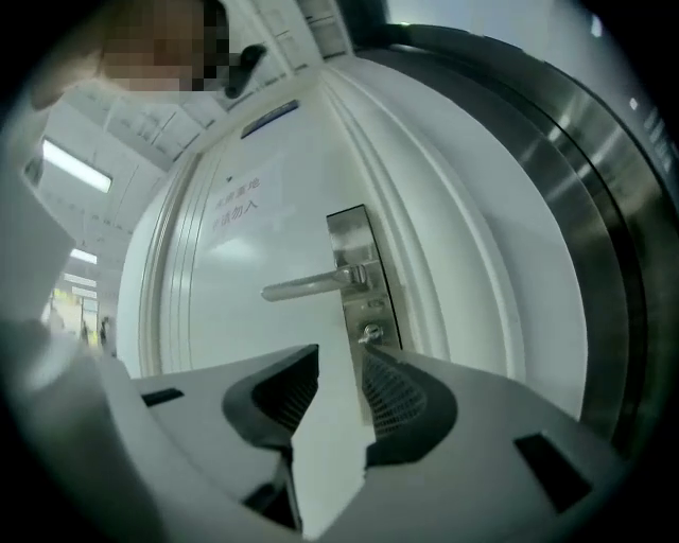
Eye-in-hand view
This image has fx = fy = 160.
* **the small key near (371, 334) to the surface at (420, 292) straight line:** 8.2 cm
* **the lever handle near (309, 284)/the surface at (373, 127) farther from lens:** The surface at (373, 127)
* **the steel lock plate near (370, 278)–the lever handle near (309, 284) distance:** 8.6 cm
